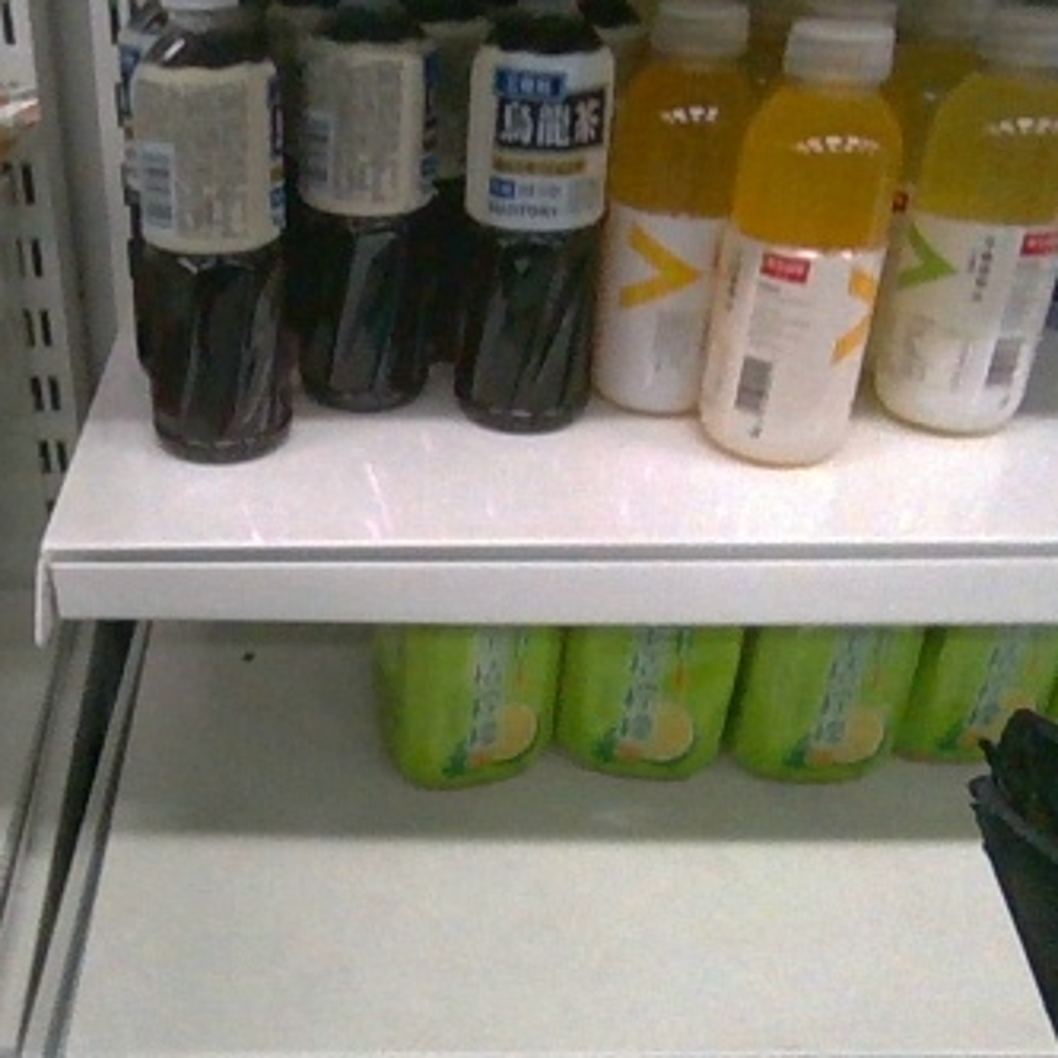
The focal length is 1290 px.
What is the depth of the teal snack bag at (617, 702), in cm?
72.7
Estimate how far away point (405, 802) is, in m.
0.751
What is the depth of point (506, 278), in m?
0.565
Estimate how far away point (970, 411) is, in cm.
58.2
